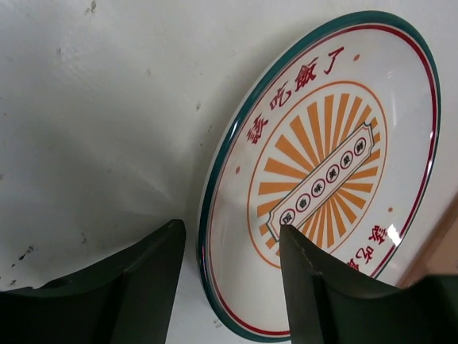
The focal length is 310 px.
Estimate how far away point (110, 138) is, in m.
0.117
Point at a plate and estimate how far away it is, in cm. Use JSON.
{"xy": [327, 147], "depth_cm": 18.5}
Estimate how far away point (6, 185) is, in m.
0.104
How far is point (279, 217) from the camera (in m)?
0.183
